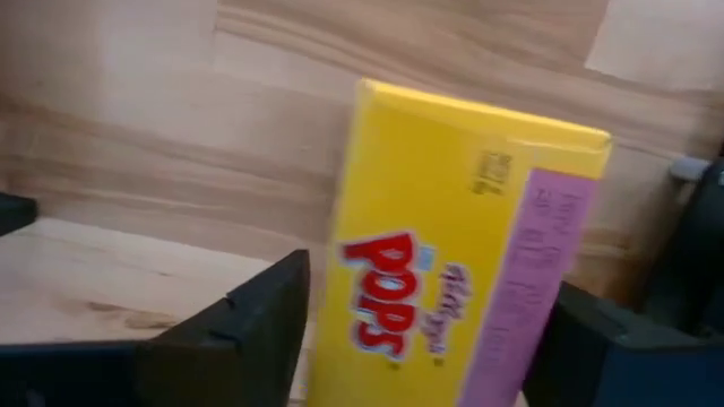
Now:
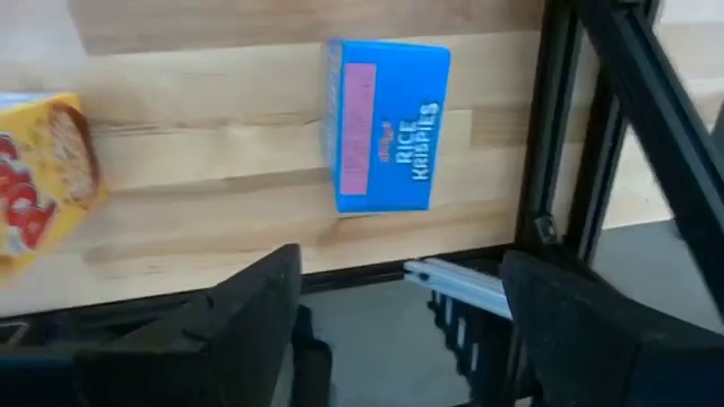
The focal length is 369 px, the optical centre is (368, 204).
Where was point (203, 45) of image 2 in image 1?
out of view
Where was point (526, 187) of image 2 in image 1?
out of view
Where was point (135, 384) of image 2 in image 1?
on the gripper
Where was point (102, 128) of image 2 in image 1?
out of view
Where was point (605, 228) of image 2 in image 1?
out of view
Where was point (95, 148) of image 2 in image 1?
out of view
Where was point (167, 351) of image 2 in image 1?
on the gripper
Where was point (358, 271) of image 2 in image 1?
out of view
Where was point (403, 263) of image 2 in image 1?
out of view
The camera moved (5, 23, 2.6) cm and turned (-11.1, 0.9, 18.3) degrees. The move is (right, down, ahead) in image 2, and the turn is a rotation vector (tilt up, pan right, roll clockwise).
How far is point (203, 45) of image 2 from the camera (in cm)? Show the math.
In image 1: out of view, so can't triangulate
Depth ≈ 23.3 cm
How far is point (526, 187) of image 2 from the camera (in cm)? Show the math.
In image 1: out of view, so can't triangulate
Depth ≈ 31.7 cm
